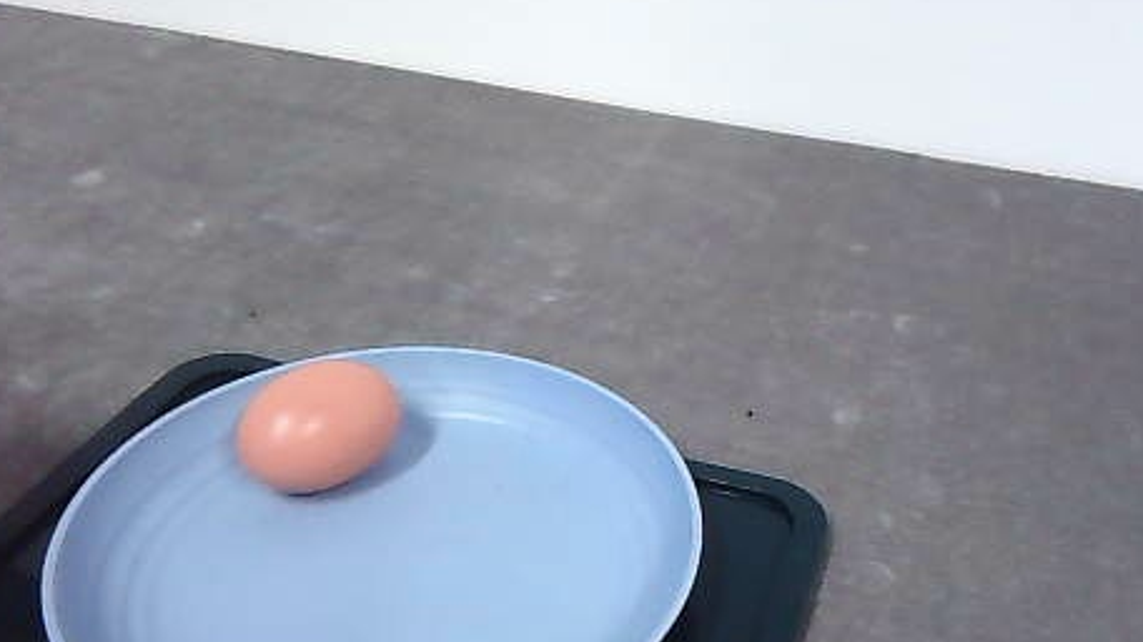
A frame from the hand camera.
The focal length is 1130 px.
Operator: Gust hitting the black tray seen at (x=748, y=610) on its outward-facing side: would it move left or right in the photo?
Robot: left
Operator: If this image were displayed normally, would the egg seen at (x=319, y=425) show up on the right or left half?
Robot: left
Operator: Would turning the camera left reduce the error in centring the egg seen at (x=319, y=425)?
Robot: yes
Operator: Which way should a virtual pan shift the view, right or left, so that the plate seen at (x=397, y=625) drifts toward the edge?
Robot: right
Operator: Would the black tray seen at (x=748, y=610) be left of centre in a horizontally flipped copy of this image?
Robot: yes
